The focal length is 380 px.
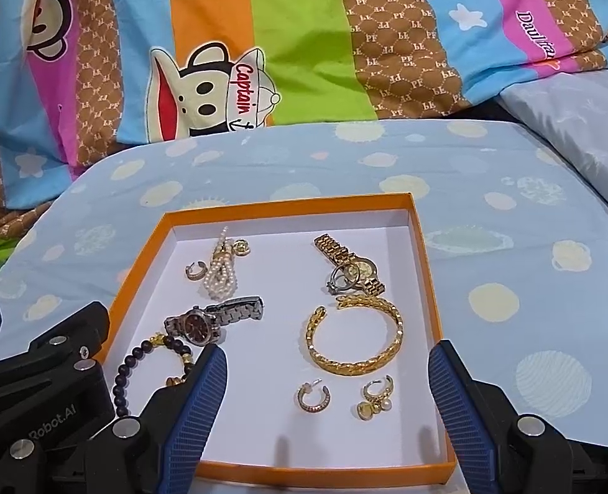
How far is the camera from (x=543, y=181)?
33.3 cm

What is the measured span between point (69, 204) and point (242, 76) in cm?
31.8

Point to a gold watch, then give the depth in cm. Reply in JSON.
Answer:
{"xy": [350, 263], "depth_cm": 26.9}

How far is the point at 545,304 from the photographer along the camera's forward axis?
0.726 ft

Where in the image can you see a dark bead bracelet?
(131, 363)

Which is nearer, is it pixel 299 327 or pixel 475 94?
pixel 299 327

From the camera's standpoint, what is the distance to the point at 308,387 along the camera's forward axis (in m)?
0.206

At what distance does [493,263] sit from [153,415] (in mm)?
252

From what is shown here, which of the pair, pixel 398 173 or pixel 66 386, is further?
pixel 398 173

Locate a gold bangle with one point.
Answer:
(357, 341)

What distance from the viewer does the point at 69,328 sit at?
12.6cm

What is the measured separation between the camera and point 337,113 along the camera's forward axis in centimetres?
54.4

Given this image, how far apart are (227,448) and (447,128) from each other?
1.422ft

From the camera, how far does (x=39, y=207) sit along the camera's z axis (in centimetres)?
57.8

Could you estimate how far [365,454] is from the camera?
172 millimetres

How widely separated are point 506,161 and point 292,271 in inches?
10.55

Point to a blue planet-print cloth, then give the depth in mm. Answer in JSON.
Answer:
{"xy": [543, 310], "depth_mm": 217}

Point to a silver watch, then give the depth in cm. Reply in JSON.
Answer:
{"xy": [211, 319], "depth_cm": 23.9}

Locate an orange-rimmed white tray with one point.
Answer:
(425, 297)

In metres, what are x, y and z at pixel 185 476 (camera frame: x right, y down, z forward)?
(-0.027, 0.050, 0.071)

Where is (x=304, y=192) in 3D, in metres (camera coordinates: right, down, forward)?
(0.001, -0.052, 0.367)

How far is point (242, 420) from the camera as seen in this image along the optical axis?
0.645ft

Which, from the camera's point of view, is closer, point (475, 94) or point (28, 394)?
point (28, 394)
